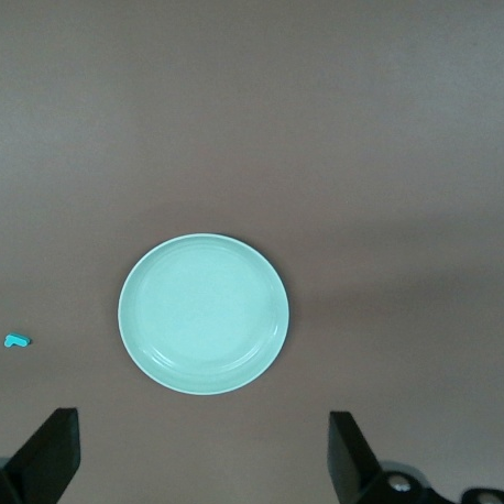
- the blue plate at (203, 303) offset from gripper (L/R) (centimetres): left 2.6
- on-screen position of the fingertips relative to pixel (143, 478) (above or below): above
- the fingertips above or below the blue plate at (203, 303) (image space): below
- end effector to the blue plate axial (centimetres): 35.1
